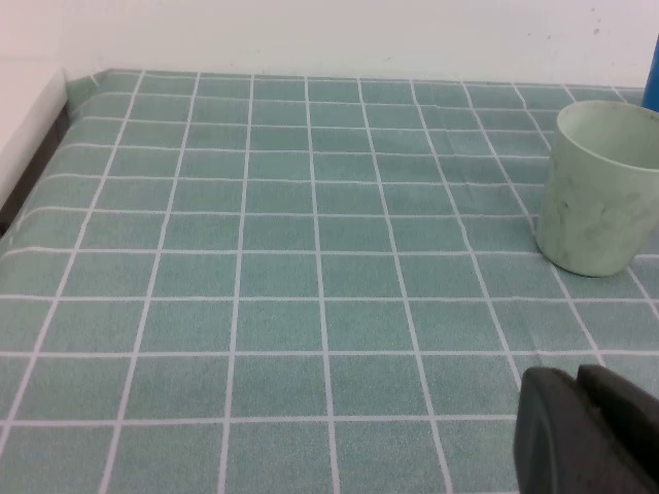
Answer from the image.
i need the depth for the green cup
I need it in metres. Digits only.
0.338
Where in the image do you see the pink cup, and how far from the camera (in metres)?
Not in view
